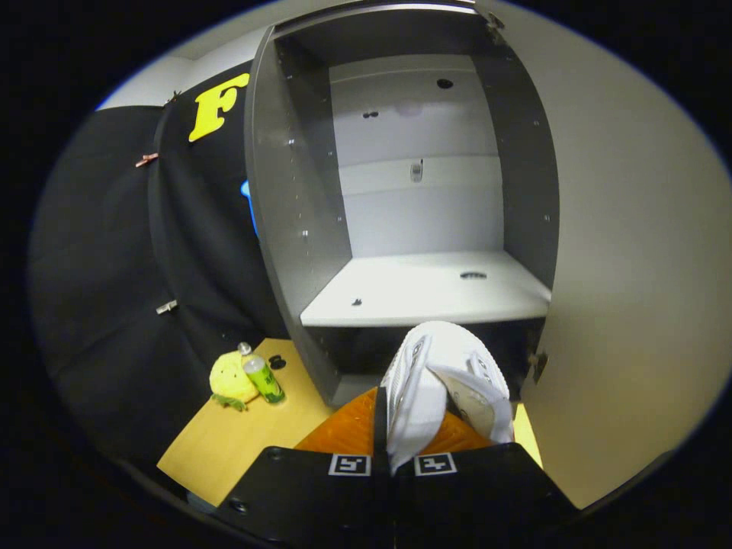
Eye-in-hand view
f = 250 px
Input: Which is closer to the camera if you compare the spot at pixel (325, 467) and the wooden tabletop at (235, 438)?
Output: The spot at pixel (325, 467).
Input: Which is closer to the camera if you compare the spot at pixel (354, 151) and the spot at pixel (595, 361)?
Output: The spot at pixel (595, 361).
Input: At what distance from the camera does the spot at pixel (257, 367) appear?
Output: 0.482 metres.
Input: the depth at the open shoe cabinet at (402, 191)?
Output: 0.496 metres.
Input: Tell me the distance between the camera and the spot at pixel (421, 261).
Output: 0.473 metres.
Input: What's the camera's distance to the spot at pixel (346, 244)?
Output: 0.529 metres.
